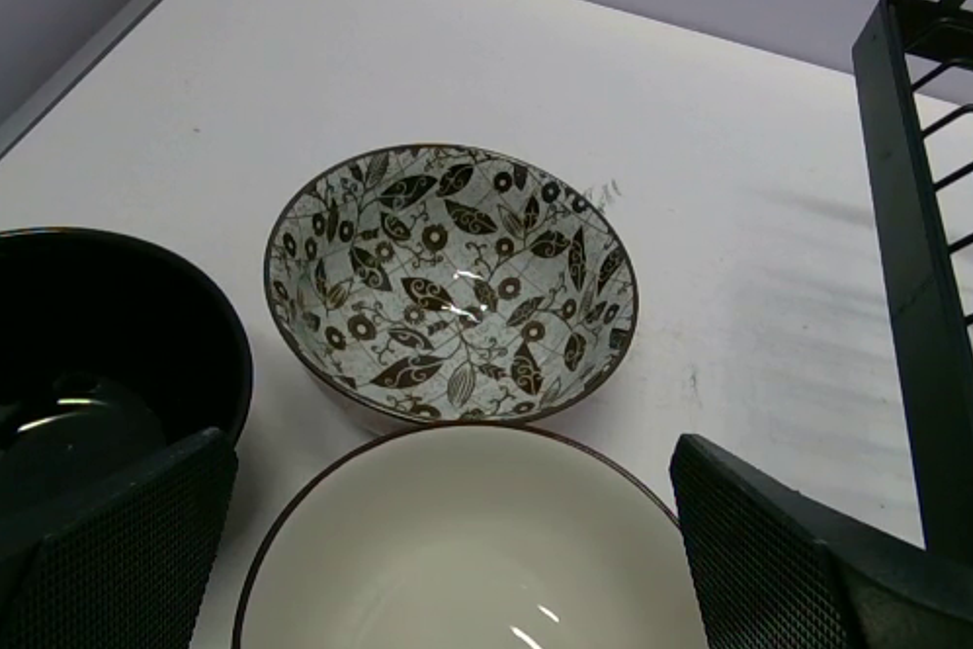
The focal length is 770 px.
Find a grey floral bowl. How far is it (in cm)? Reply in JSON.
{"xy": [446, 282], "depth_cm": 29.5}
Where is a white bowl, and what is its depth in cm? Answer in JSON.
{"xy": [471, 644], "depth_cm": 21.2}
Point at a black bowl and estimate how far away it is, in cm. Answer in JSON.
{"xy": [38, 360], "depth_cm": 23.3}
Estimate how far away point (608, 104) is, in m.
0.406
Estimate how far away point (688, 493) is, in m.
0.140
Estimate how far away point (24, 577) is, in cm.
8.3
